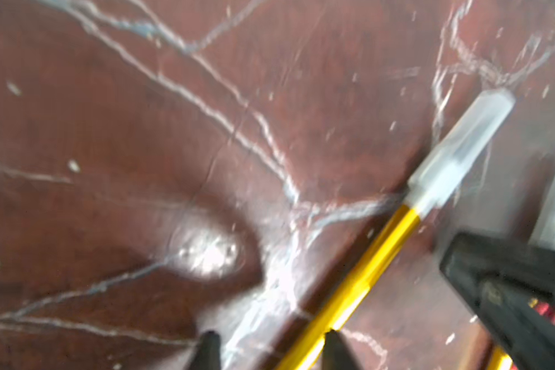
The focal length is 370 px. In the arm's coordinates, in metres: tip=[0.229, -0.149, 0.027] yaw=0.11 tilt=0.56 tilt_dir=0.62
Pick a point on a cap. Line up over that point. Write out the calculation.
Cap: pixel (463, 148)
Where the gripper would land: (247, 313)
Offset right in the picture ≈ 0.078 m
Offset up in the picture ≈ 0.037 m
Picture right, in the arm's axes = (cos(yaw), sin(yaw)) = (cos(0.11), sin(0.11)) = (0.994, 0.110)
Picture up, in the arm's axes = (-sin(yaw), cos(yaw)) = (-0.110, 0.994)
Move = offset right × picture right + offset up × picture up = 0.078 × (0.994, 0.110) + 0.037 × (-0.110, 0.994) = (0.073, 0.045) m
Target = tip + move = (0.229, -0.149) + (0.073, 0.045) = (0.302, -0.104) m
Distance to move = √(0.073² + 0.045²) = 0.086 m
Lined up to begin with (within 0.02 m)? 0.086 ≥ 0.02, so no
